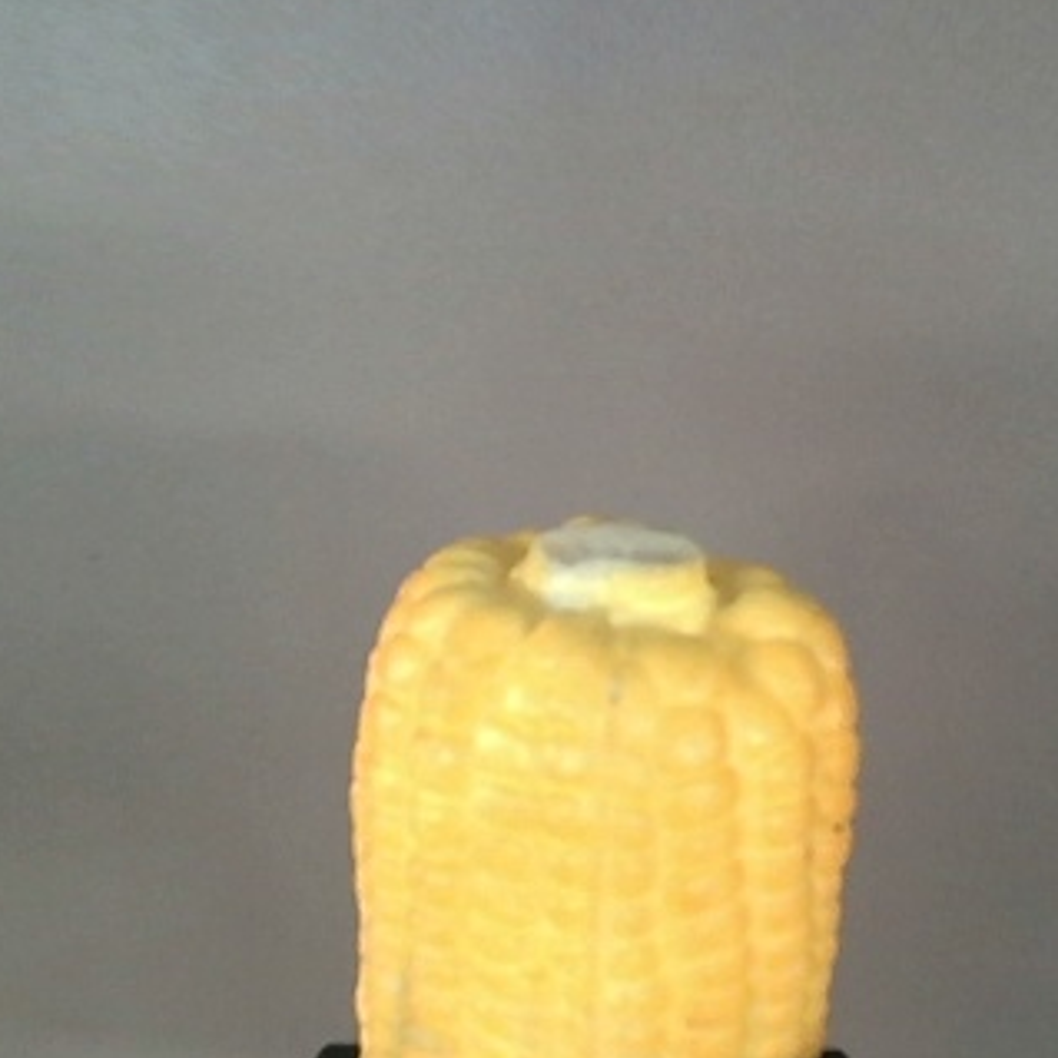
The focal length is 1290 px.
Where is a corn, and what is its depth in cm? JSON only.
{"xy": [605, 777], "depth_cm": 11.1}
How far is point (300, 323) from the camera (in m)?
0.275
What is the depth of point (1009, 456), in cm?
27.9
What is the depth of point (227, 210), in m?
0.268
